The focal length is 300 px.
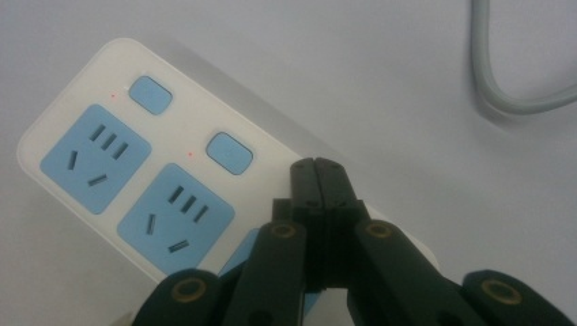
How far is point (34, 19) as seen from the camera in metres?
0.162

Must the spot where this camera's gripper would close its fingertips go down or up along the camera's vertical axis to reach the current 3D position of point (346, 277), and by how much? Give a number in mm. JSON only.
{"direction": "down", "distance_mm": 24}

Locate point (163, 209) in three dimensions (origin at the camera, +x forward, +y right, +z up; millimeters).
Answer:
(113, -48, -18)

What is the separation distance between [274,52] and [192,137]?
0.068 m

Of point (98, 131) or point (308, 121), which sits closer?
point (98, 131)

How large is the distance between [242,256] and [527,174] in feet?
0.459

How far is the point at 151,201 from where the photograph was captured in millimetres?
114

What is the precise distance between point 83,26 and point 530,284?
0.259m

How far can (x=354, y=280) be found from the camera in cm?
7.2

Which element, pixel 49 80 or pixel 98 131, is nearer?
pixel 98 131

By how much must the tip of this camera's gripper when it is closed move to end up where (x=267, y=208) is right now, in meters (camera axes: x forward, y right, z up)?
(0.000, -0.017, -0.011)

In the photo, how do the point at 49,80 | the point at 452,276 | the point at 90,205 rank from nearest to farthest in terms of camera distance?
the point at 90,205 → the point at 452,276 → the point at 49,80

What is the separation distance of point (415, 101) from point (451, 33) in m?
0.043

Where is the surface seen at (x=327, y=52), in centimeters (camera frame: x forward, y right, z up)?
(15.5, 2.1, 5.8)

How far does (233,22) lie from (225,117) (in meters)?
0.070

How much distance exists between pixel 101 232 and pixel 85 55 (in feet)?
0.340

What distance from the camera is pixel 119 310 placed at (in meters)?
0.135

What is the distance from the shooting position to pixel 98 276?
13.8 centimetres

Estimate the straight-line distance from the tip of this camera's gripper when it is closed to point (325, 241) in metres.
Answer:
0.037

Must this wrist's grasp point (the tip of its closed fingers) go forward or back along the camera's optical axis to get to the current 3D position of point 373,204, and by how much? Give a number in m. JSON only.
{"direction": "forward", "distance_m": 0.029}

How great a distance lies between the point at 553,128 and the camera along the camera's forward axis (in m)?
0.146

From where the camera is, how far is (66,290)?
138 mm

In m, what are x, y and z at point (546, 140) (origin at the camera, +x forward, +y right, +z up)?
(0.145, 0.127, 0.011)

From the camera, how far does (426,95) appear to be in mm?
150

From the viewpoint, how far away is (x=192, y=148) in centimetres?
11.7

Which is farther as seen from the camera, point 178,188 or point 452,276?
point 452,276

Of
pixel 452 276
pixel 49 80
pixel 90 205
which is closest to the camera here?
pixel 90 205
